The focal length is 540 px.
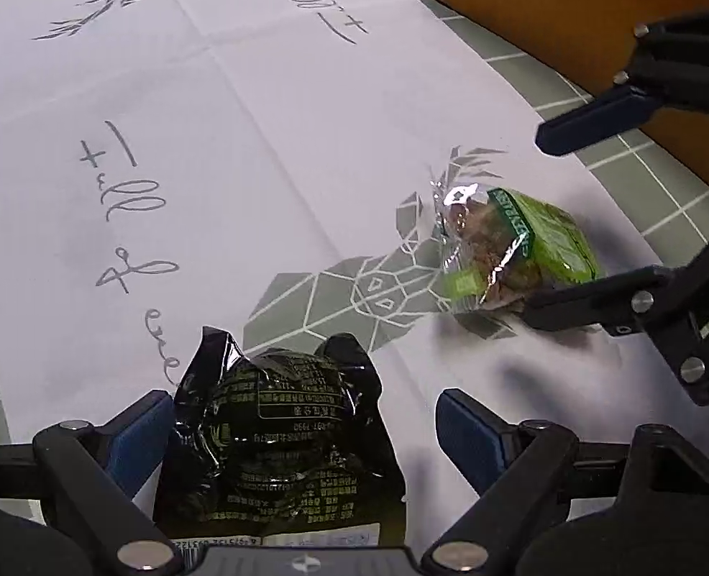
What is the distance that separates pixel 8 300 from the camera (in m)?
0.18

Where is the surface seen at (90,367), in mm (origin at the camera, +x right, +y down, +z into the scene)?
(-95, 29, 176)

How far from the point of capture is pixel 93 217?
0.21m

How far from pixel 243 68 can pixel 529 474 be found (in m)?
0.26

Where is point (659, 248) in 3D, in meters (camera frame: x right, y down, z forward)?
(0.164, -0.020, 0.254)

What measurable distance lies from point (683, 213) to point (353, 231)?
0.20 meters

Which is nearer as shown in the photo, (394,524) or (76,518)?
(76,518)

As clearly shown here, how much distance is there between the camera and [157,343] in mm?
186

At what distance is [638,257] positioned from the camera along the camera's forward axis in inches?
9.73

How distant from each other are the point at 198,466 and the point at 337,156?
16.2 centimetres

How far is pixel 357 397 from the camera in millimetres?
142

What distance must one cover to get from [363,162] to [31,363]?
168 millimetres

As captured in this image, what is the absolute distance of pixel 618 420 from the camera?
0.20 meters

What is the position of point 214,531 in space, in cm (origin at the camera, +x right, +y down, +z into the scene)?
(-3.5, 6.3, 12.5)

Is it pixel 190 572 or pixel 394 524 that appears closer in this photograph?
pixel 190 572

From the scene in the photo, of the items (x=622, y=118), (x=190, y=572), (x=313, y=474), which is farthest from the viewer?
(x=622, y=118)

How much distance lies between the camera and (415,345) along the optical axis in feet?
0.67

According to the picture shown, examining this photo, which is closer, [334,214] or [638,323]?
[638,323]

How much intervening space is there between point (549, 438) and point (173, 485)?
3.61 inches

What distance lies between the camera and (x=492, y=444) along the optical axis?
0.11 meters

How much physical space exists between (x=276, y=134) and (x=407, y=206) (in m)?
0.07

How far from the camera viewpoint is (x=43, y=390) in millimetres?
168

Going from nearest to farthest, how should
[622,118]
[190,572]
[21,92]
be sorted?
[190,572] < [622,118] < [21,92]
